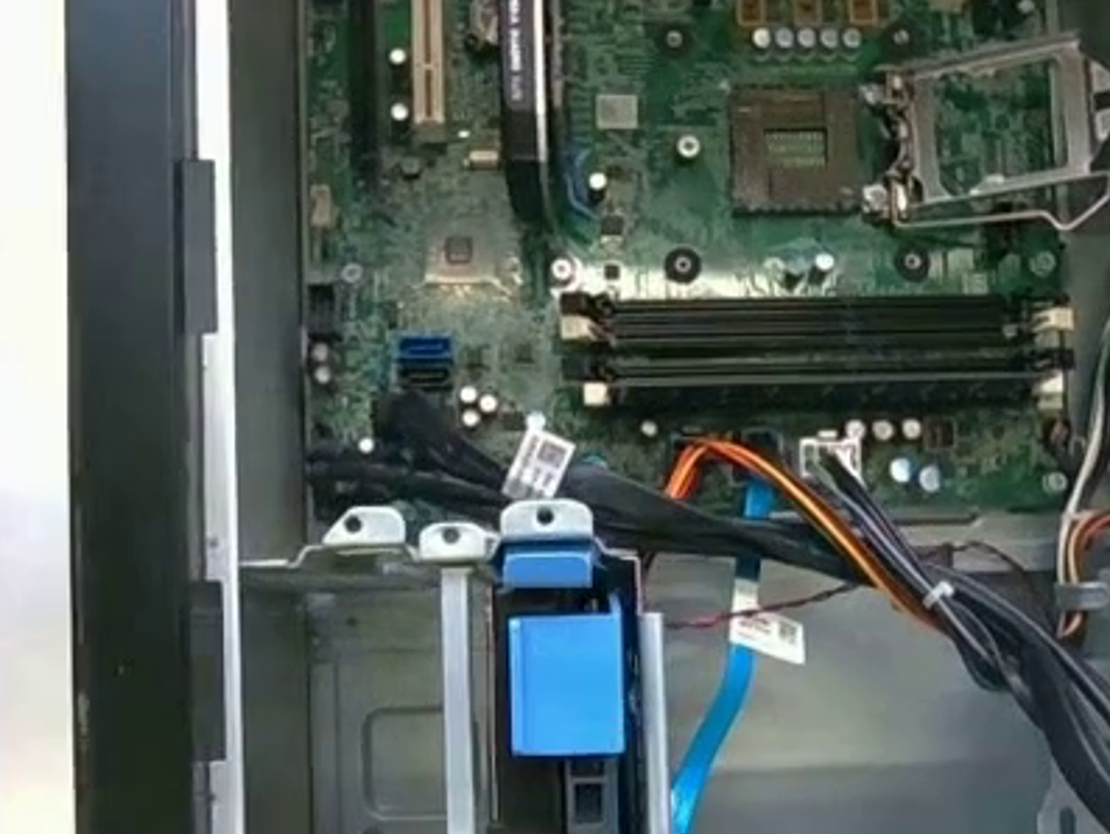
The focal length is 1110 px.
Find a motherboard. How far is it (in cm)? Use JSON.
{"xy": [672, 166], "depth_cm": 35.7}
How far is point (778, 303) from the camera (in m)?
0.350
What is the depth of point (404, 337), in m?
0.347
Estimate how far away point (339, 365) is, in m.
0.348
